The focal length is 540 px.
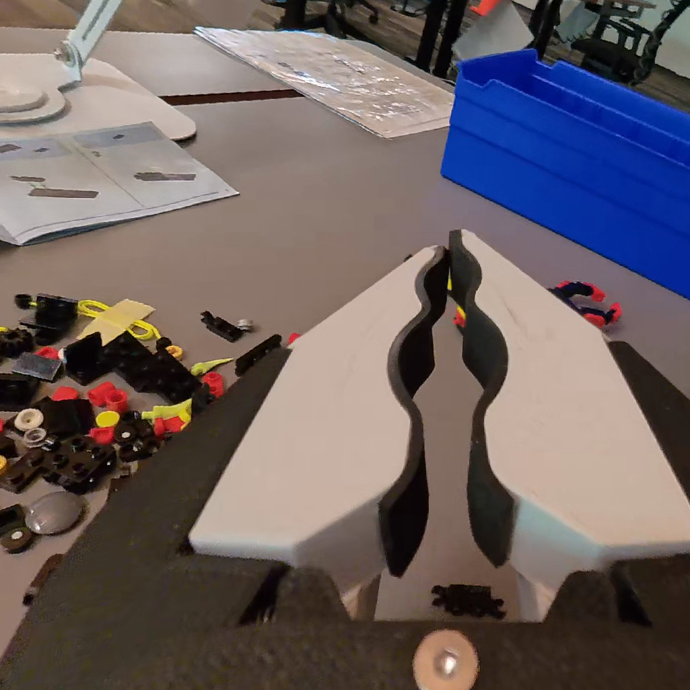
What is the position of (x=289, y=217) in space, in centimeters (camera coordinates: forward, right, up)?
(38.9, -3.4, 9.1)

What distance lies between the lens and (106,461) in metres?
0.228

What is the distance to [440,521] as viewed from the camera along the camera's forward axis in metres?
0.233

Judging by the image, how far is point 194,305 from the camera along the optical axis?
30.9cm

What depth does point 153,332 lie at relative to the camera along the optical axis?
28.5cm

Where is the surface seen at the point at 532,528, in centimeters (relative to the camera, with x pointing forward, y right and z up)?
(6.7, 2.4, -2.3)

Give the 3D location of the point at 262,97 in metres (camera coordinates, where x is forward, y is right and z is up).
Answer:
(0.544, -0.075, 0.246)

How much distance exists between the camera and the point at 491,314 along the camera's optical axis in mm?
99

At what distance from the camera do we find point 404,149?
52.5 cm

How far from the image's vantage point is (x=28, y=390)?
0.248 meters

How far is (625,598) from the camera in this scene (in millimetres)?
58

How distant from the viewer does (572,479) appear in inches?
2.72
